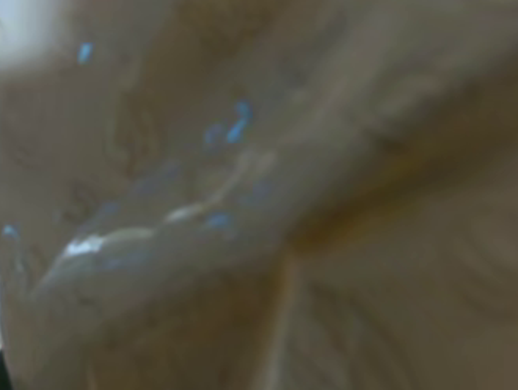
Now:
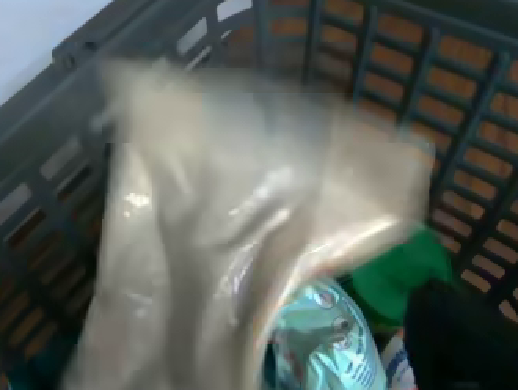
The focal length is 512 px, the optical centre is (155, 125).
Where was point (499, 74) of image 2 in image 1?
out of view
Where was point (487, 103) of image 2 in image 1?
out of view
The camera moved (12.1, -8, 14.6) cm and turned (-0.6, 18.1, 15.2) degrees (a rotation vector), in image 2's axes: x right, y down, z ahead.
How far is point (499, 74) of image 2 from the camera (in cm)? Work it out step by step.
In image 1: out of view, so can't triangulate
Estimated depth ≈ 26.1 cm
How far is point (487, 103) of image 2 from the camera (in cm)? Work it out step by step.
In image 1: out of view, so can't triangulate
Estimated depth ≈ 27.3 cm
